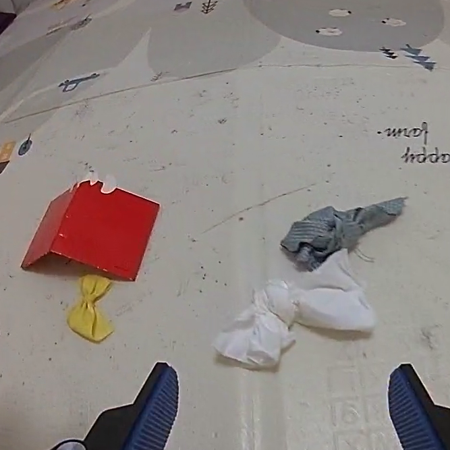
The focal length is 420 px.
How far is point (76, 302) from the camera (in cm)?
34.8
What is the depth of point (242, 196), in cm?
39.6
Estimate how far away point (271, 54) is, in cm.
53.5
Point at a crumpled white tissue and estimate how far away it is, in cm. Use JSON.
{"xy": [332, 303], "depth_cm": 31.2}
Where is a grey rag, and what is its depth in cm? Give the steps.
Location: (336, 232)
Opposite edges: (336, 209), (355, 245)
Size in pixels = sqrt((355 - 336)**2 + (245 - 209)**2) = 41 px
Real size ~ 3.5 cm
Depth = focal length * real size / size in pixels = 420 * 3.5 / 41 = 35.9 cm
